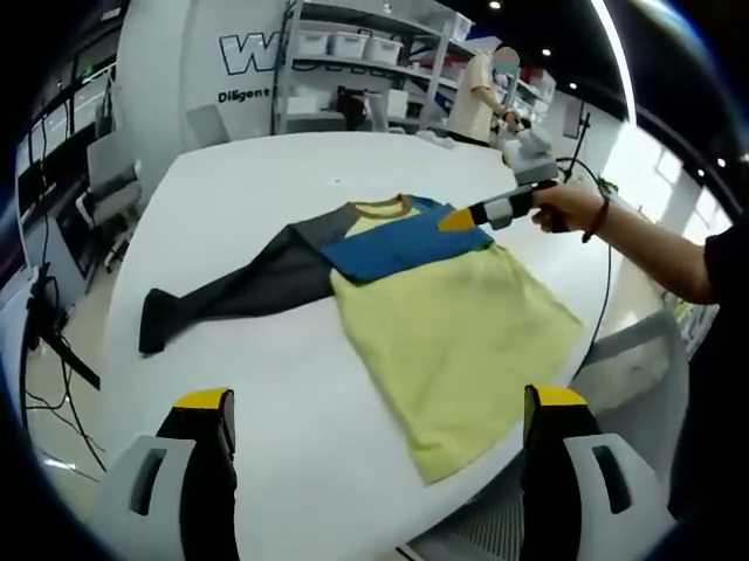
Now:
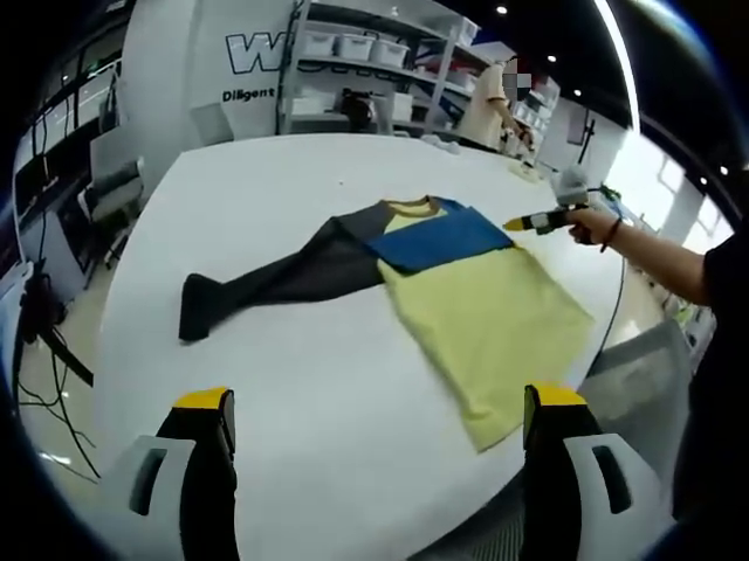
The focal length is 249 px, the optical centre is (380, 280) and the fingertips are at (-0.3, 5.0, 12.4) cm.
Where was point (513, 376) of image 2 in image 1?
[479, 396]
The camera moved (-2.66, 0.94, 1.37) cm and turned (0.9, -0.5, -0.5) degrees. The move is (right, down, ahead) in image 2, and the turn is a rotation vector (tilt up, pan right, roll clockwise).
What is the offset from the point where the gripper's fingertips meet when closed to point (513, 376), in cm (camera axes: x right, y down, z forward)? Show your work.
Same point in image 1: (479, 396)
Lens distortion: too large to triangulate
Estimated depth ≈ 24.3 cm
Right of the camera ≈ 15.4 cm
Down from the camera ≈ 11.2 cm
Offset = (right, down, depth) − fingertips = (15.4, 11.2, 24.3) − (-0.3, 5.0, 12.4) = (15.7, 6.2, 11.9) cm
Would closing now pinch that exact spot? no
